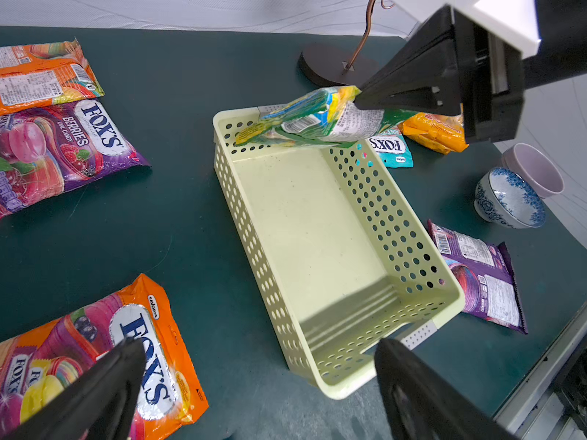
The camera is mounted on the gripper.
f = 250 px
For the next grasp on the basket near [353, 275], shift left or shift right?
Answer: right
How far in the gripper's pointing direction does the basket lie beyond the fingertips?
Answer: 201 mm
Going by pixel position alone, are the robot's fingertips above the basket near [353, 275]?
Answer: no
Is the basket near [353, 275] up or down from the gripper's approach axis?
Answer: down
